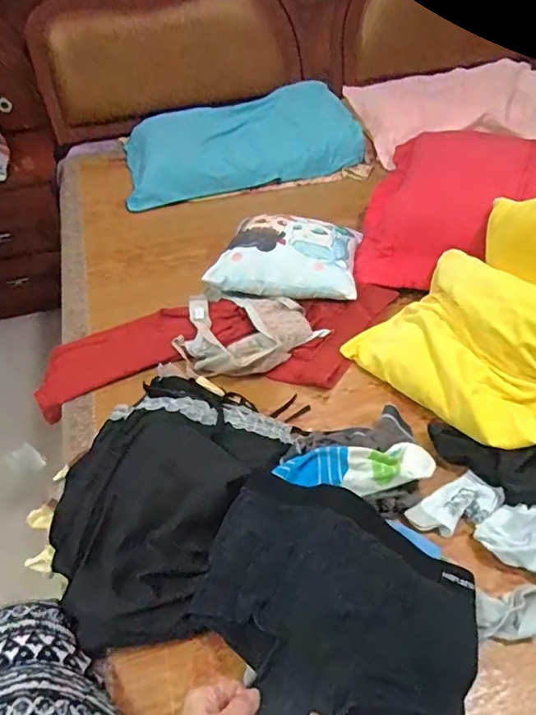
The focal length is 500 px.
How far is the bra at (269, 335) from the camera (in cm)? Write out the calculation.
Opposite edges: (177, 336), (324, 336)
True span ~ 28.2 cm
Span in the image = 324 - 177 = 147 px
Distance = focal length * true span / span in the image = 500 * 28.2 / 147 = 95.9 cm
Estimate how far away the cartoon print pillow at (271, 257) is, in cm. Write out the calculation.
Opposite edges: (202, 276), (357, 289)
True span ~ 32.5 cm
Span in the image = sqrt((357 - 202)**2 + (289 - 276)**2) = 156 px
Distance = focal length * true span / span in the image = 500 * 32.5 / 156 = 104.2 cm
